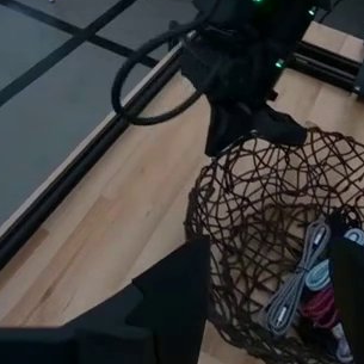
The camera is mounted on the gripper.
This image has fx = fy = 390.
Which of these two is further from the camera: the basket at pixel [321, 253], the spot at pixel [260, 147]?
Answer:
Farther: the spot at pixel [260, 147]
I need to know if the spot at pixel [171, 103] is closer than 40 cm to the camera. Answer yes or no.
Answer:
no
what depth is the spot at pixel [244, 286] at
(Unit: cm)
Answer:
47.7 cm from the camera.
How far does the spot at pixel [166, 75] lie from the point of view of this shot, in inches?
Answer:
The camera is 27.5 in from the spot at pixel [166, 75].
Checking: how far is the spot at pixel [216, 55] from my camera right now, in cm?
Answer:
About 37.0 cm from the camera.
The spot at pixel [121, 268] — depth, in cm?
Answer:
Around 49.7 cm.
